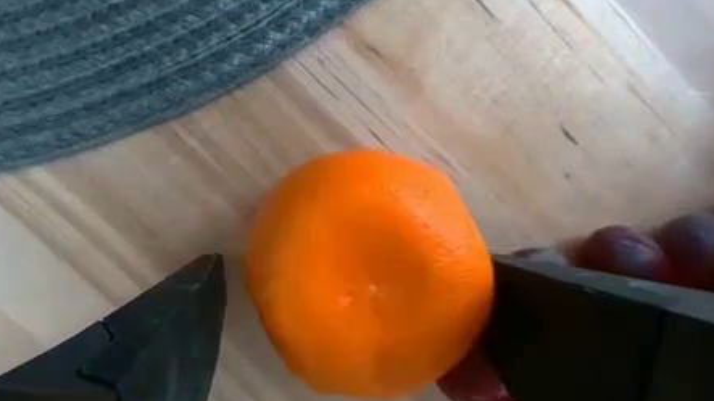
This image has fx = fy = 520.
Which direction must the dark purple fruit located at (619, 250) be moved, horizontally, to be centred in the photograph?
left

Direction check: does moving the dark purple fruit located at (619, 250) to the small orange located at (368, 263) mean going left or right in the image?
left

